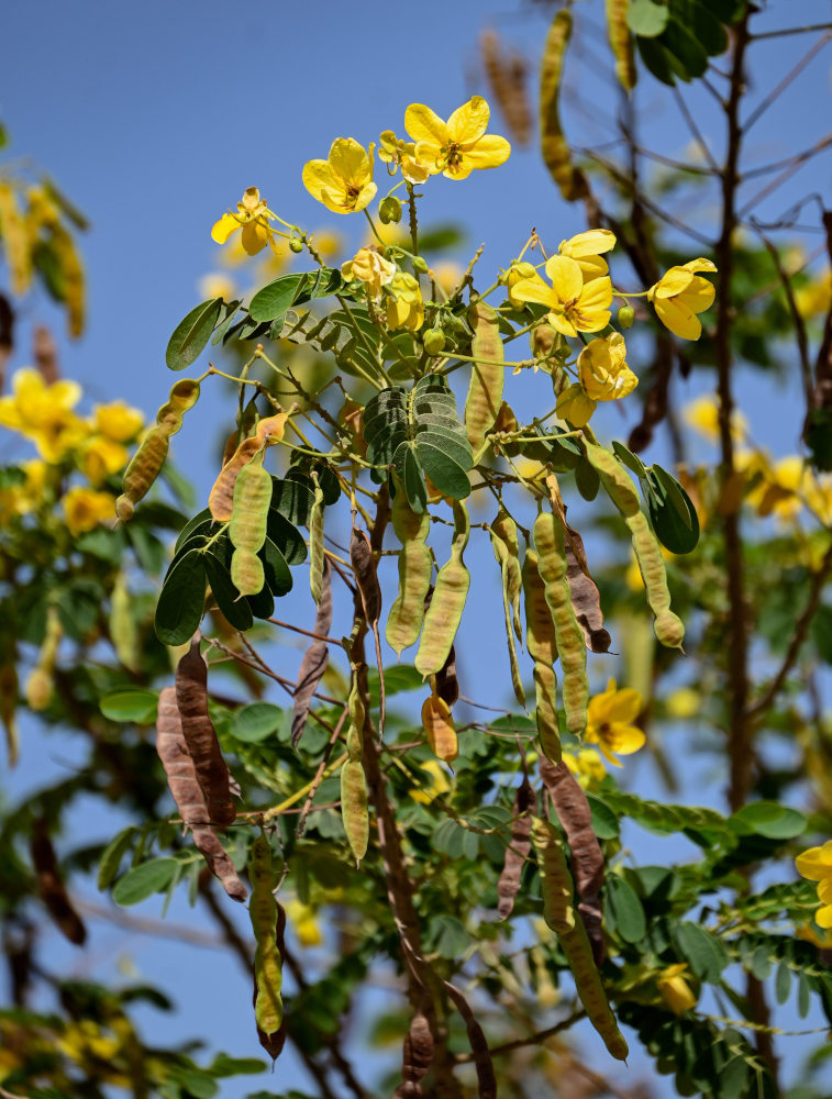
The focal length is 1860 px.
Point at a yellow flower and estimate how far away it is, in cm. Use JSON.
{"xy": [455, 140], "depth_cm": 68.7}
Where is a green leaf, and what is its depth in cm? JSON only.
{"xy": [181, 600], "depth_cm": 67.9}
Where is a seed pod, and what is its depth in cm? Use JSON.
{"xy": [564, 621], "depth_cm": 65.9}
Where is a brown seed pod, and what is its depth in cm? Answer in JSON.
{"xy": [313, 659], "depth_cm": 67.7}
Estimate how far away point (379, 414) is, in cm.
67.9
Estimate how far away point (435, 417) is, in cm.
67.3
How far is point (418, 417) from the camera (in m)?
0.676
